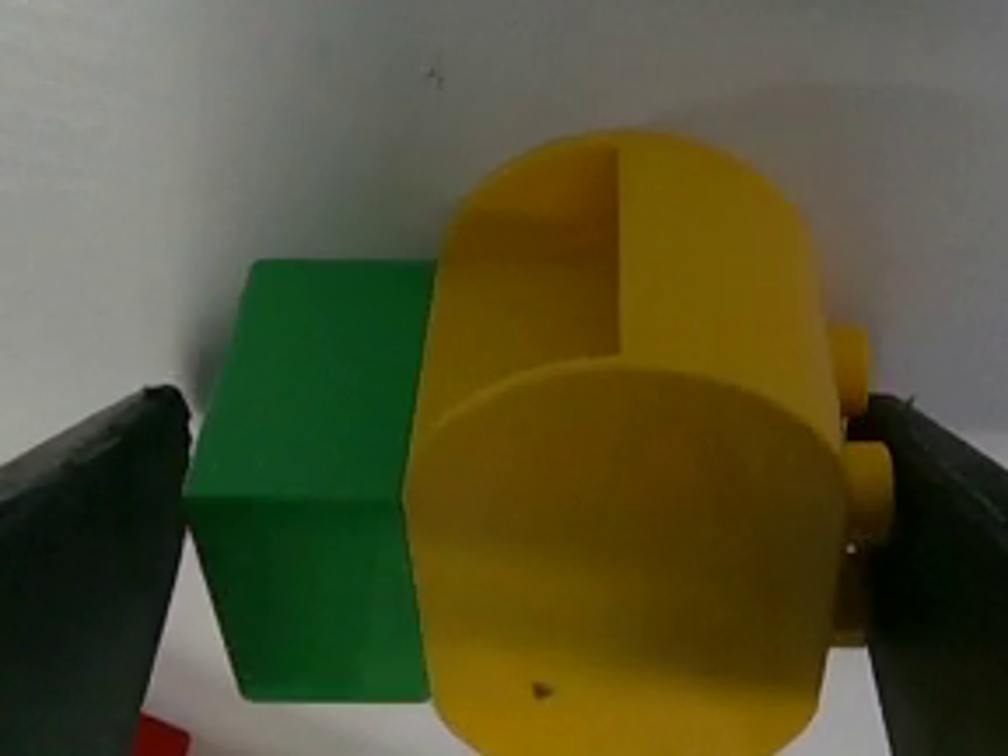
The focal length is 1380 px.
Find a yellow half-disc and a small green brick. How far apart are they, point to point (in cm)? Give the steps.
Yellow half-disc: pixel (631, 484), depth ≈ 11.1 cm
Small green brick: pixel (313, 481), depth ≈ 11.7 cm
Gap in the image plane ≈ 2.7 cm
Depth gap = 11.7 − 11.1 = 0.6 cm
Distance = √(gap in the image plane² + depth gap²) = √(2.7² + 0.6²) = 2.8 cm
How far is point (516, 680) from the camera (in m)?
0.12
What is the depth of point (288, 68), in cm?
12.5
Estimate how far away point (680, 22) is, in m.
0.12
